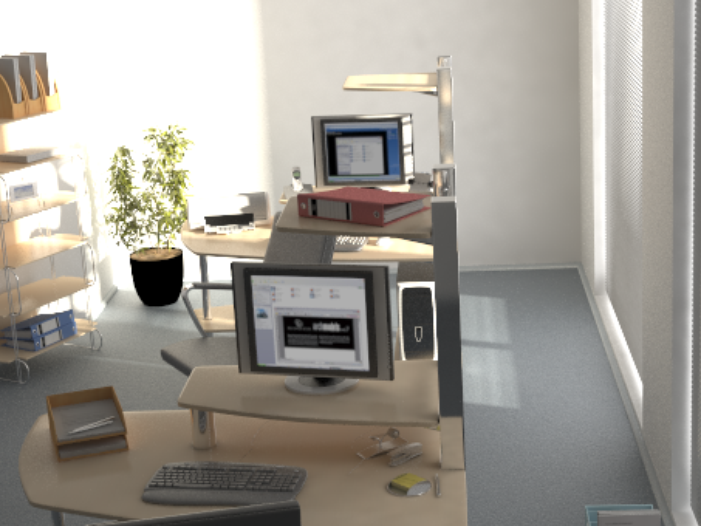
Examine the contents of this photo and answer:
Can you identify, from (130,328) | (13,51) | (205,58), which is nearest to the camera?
(13,51)

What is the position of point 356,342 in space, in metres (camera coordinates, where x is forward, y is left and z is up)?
(4.33, -0.02, -0.25)

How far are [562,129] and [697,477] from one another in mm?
3812

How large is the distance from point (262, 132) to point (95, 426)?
445 cm

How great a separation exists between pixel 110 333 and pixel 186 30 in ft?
6.47

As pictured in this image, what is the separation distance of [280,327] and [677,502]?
1876mm

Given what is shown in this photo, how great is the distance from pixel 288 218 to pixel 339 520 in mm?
940

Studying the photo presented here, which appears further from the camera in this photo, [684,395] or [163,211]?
[163,211]

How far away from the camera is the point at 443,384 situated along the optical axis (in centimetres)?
409

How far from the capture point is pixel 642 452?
233 inches

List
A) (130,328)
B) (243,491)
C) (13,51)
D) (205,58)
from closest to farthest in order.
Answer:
(243,491) → (13,51) → (130,328) → (205,58)

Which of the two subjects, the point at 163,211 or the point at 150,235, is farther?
the point at 150,235

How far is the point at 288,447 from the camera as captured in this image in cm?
439

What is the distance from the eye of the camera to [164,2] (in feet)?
27.9

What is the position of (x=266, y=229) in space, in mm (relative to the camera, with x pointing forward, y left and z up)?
(7149, 435, 174)

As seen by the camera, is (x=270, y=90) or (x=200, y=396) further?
(x=270, y=90)

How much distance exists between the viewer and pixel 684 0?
4.78m

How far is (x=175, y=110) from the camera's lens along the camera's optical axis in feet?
28.5

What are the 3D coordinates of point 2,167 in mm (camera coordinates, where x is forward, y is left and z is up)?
(7080, 1795, 491)

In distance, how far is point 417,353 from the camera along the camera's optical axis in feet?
22.2

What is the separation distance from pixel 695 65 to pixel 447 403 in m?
1.60

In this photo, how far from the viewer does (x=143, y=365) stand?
24.3 ft

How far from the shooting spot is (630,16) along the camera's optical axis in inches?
253
